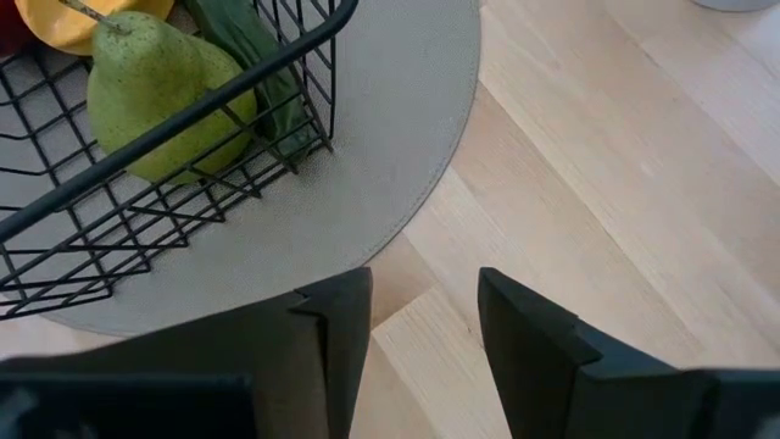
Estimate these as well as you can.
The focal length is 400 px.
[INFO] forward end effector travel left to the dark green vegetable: 15 centimetres.
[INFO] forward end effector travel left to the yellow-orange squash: 15 centimetres.
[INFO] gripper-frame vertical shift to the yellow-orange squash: Up by 8 centimetres.
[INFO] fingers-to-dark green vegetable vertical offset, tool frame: Up by 8 centimetres.
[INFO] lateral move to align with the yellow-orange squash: Left by 20 centimetres.
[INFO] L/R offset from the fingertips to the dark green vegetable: Left by 10 centimetres.
